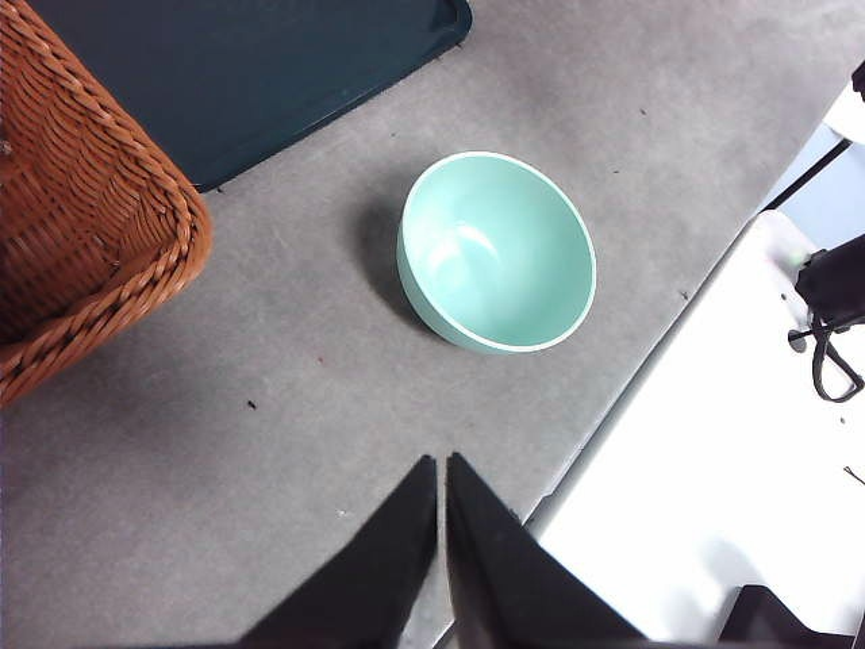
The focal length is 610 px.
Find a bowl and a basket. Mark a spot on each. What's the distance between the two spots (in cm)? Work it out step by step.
Bowl: pixel (499, 252), depth: about 39.8 cm
Basket: pixel (177, 230), depth: about 26.4 cm
Offset in the image plane: about 15.0 cm
Depth offset = 39.8 - 26.4 = 13.4 cm
Straight-line distance = sqrt(offset in the image plane^2 + depth offset^2) = sqrt(15.0^2 + 13.4^2) = 20.1 cm
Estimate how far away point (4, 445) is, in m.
0.268
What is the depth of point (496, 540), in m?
0.087
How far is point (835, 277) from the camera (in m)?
0.471
